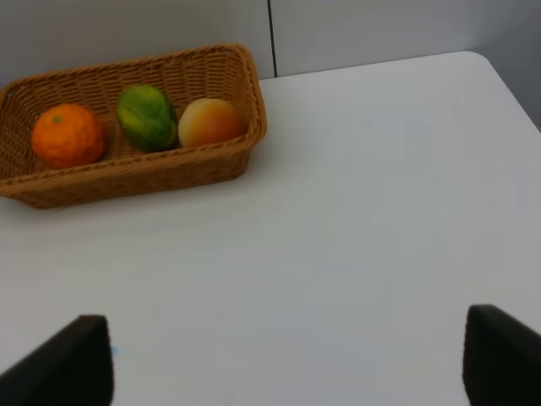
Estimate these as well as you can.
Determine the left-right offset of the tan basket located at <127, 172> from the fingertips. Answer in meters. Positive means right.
-0.141
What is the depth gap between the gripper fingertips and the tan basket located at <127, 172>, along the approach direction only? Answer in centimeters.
37.1
